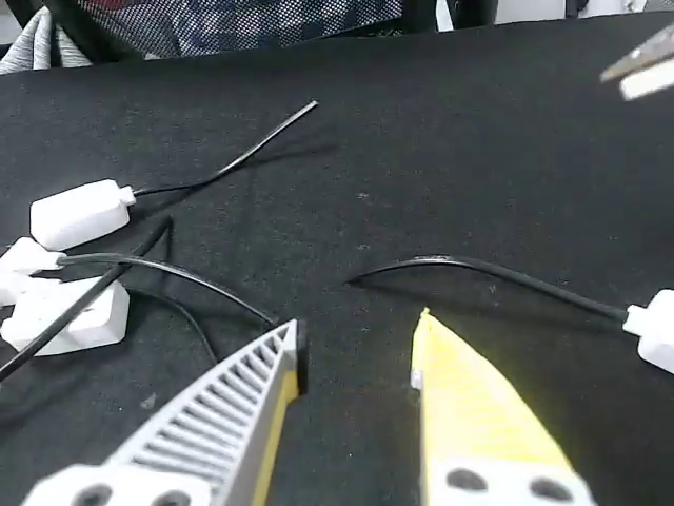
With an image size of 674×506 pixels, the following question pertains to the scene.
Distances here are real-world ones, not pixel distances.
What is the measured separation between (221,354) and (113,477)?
0.151 meters

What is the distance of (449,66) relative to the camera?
0.355m

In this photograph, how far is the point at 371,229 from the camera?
0.856 feet

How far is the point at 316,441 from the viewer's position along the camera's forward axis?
0.192 m

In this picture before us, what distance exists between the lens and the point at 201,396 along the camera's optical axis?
9.5 centimetres

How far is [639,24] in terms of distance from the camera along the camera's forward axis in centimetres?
36.4

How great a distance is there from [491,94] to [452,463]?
11.85 inches

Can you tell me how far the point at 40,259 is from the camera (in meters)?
0.264

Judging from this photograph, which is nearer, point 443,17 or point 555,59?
point 555,59

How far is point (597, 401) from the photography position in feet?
0.624

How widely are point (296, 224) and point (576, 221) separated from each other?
0.486 ft

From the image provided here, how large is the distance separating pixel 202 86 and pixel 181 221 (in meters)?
0.145

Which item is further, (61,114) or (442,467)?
(61,114)

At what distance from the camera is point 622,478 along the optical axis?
172mm

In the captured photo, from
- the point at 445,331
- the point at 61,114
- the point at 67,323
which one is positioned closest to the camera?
the point at 445,331

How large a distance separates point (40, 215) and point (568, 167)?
301mm

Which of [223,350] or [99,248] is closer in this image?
[223,350]

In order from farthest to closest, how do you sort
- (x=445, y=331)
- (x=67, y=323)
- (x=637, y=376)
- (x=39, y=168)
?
(x=39, y=168)
(x=67, y=323)
(x=637, y=376)
(x=445, y=331)

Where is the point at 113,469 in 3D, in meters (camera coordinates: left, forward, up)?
(0.033, 0.074, -0.034)

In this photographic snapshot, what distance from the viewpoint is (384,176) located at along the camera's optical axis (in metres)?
0.287

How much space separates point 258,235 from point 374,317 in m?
0.084

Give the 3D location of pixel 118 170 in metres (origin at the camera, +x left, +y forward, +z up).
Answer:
(0.138, 0.318, 0.051)

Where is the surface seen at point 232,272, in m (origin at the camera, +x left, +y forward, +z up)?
(0.050, 0.252, -0.013)
